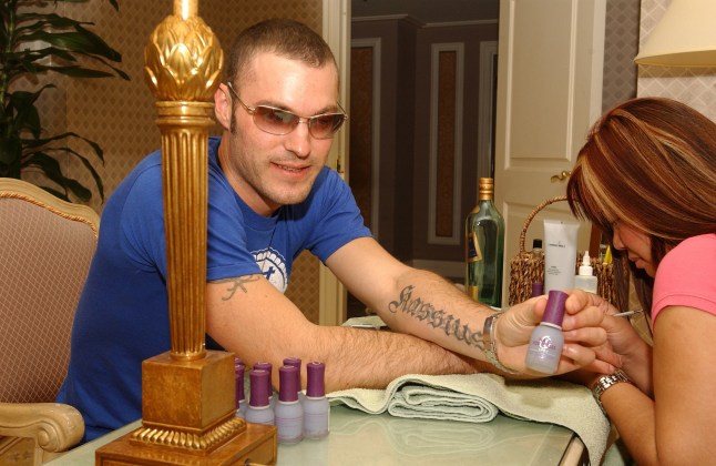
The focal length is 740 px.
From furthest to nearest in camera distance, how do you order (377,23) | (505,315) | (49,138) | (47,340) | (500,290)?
1. (377,23)
2. (49,138)
3. (500,290)
4. (47,340)
5. (505,315)

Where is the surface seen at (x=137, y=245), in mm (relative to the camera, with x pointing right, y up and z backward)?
(-376, -22, -1264)

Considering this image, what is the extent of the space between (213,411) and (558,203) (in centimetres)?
300

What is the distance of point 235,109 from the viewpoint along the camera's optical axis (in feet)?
4.60

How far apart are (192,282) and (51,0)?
3118mm

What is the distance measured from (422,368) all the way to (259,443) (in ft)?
1.54

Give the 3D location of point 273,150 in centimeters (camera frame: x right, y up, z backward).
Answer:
(-16, 15, -137)

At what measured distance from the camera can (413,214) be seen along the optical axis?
872 cm

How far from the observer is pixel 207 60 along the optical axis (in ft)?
2.10

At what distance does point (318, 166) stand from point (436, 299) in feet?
1.12

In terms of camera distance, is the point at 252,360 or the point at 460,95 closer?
the point at 252,360

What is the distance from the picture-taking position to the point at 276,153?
4.50 ft

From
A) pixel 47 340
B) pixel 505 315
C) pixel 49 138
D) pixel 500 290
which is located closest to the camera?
pixel 505 315

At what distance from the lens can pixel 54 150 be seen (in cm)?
332

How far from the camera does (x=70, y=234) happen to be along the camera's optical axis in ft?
5.55

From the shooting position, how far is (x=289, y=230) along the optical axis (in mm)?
1642

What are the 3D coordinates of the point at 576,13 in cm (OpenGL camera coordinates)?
(99, 99, -333)

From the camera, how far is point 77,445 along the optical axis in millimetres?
1336

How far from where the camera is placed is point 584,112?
3.29 metres

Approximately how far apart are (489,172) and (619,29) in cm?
469

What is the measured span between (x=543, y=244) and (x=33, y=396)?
121 centimetres

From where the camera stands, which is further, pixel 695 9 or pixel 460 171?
pixel 460 171

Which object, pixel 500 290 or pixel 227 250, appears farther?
pixel 500 290
